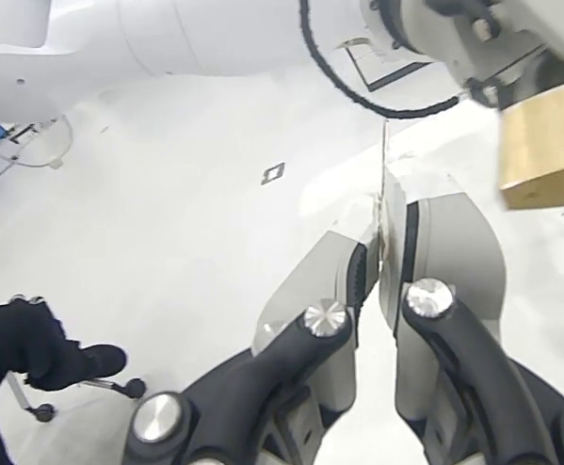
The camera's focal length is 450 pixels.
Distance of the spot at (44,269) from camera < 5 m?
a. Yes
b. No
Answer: a
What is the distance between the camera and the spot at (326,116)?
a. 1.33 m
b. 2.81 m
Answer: b
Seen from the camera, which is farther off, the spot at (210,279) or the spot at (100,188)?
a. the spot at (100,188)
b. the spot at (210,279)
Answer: a
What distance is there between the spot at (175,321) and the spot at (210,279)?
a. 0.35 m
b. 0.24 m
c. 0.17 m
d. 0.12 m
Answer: b
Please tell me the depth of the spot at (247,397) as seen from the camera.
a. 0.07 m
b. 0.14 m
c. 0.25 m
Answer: a
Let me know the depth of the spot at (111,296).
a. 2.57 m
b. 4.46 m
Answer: a
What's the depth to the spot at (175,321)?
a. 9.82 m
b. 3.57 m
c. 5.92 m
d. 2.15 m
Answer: d
